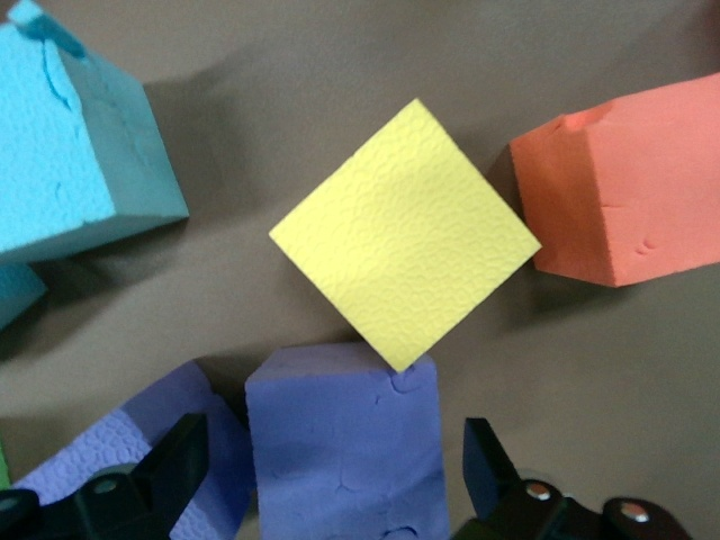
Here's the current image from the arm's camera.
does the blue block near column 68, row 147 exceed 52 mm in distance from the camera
yes
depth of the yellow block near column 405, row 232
The yellow block near column 405, row 232 sits about 12.9 cm away.
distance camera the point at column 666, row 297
Somewhere near 20.2 cm.
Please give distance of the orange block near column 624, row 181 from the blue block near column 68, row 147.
~16.8 cm
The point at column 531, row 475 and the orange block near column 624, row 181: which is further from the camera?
Probably the point at column 531, row 475.
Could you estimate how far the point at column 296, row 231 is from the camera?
It's 12.8 cm away.
